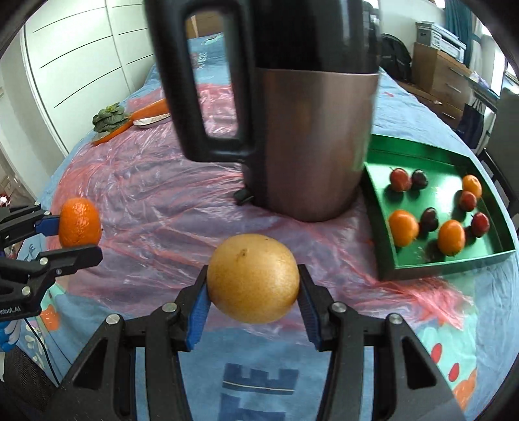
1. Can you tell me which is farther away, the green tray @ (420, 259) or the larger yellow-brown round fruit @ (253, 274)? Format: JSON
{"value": "green tray"}
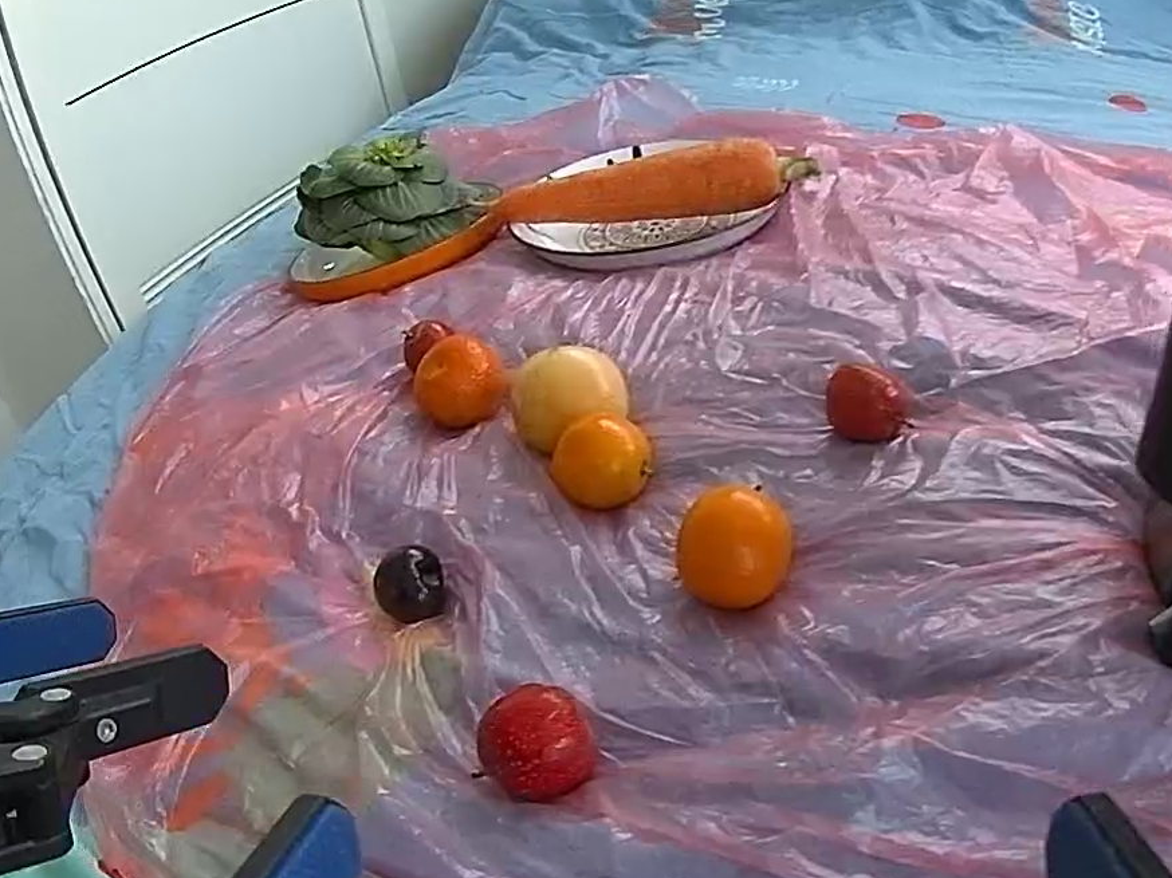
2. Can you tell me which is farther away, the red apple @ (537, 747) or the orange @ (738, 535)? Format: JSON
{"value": "orange"}
